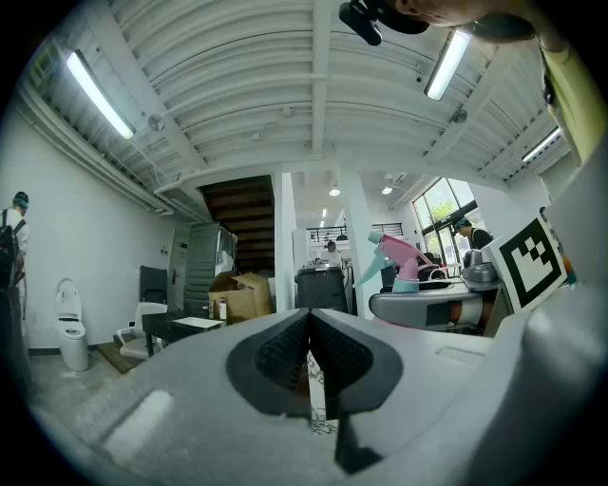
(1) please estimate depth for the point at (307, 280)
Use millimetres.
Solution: Approximately 1587 millimetres.
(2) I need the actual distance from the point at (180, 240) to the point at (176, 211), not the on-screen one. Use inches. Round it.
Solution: ~32 inches
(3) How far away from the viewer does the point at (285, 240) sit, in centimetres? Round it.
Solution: It's roughly 184 centimetres from the lens.
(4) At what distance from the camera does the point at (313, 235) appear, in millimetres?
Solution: About 7687 millimetres from the camera.
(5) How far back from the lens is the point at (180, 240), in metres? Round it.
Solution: The camera is 2.92 metres from the point at (180, 240).
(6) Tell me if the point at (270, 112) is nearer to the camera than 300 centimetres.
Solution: Yes
